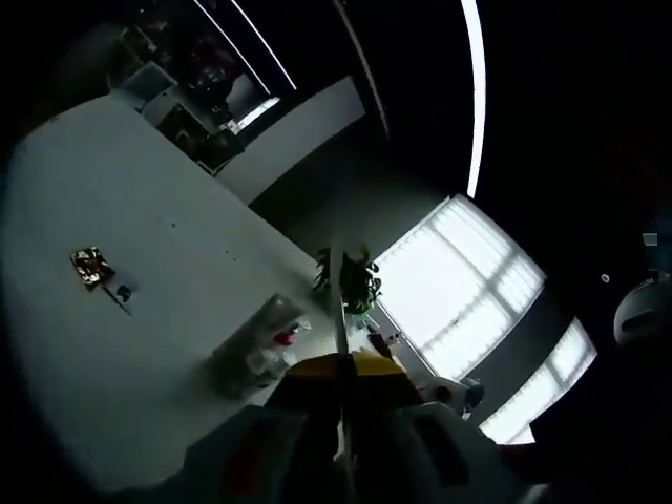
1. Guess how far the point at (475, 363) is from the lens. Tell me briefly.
From where the picture was taken, the point at (475, 363) is about 1.84 meters away.
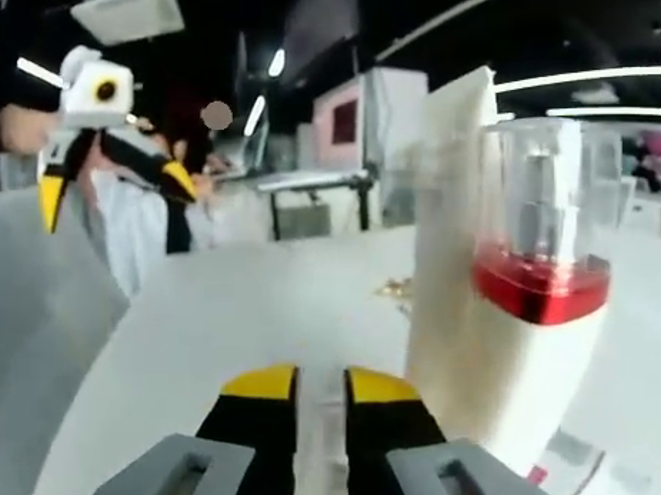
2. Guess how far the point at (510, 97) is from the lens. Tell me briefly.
From where the picture was taken, the point at (510, 97) is about 4.10 meters away.
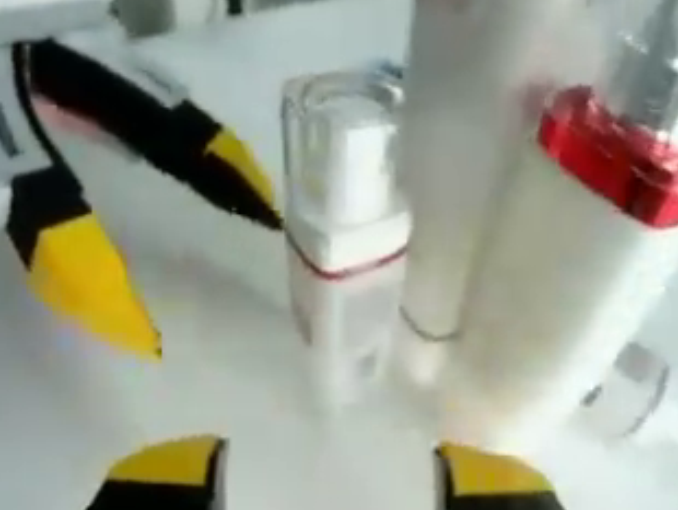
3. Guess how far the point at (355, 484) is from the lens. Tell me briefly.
From where the picture was taken, the point at (355, 484) is about 0.15 meters away.
